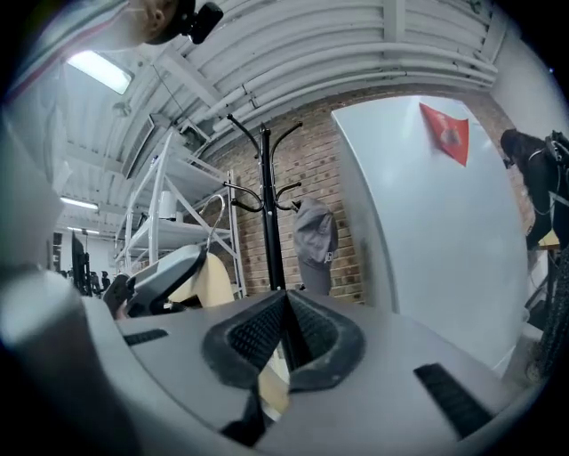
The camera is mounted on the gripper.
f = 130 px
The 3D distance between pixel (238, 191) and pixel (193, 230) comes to 0.571 metres.
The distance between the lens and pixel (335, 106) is 0.952 metres.
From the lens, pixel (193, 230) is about 0.772 metres away.
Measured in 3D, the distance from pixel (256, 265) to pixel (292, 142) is 1.069 metres.
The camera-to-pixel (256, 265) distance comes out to 1.019 metres.
